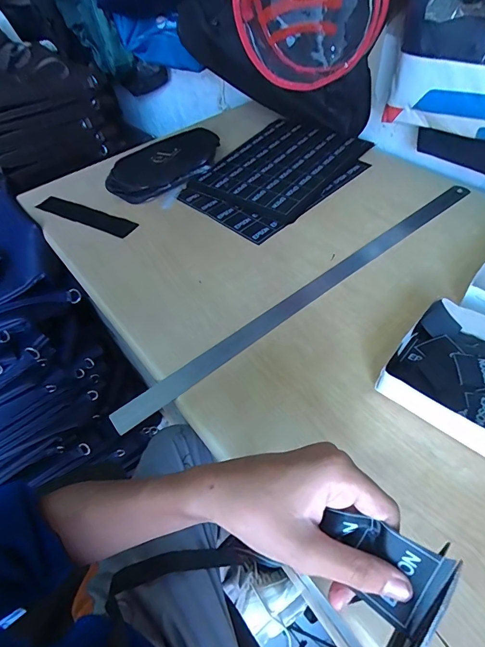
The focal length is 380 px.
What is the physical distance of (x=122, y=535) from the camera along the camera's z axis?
0.976 ft

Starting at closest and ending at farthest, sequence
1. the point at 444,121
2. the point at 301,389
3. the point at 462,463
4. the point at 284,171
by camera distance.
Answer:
the point at 462,463
the point at 301,389
the point at 444,121
the point at 284,171

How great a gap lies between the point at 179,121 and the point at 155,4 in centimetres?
35.8

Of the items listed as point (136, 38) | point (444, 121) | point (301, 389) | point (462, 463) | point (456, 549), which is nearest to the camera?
point (456, 549)

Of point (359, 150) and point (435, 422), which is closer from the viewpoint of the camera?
point (435, 422)

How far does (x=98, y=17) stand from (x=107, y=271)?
798mm

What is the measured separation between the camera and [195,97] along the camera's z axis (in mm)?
1120

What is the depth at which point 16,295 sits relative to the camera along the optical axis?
63.6 cm

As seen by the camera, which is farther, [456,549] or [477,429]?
[477,429]

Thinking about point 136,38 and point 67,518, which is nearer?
point 67,518

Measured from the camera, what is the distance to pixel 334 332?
44.9 cm

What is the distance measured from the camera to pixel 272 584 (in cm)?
81.2

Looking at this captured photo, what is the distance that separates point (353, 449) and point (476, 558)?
11.8 cm

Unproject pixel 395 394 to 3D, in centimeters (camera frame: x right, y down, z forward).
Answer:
(15.6, 7.2, 38.7)

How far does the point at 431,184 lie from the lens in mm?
646

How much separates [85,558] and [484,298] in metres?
0.473

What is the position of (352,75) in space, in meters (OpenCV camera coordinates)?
(0.176, -0.396, 0.606)

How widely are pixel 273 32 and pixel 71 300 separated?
1.807 feet

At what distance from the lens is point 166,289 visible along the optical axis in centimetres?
51.5

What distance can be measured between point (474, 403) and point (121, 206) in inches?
23.33

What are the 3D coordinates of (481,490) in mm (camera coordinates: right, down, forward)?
(206, 144, 327)

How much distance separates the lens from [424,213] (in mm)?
584

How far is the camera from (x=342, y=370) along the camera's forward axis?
16.42 inches
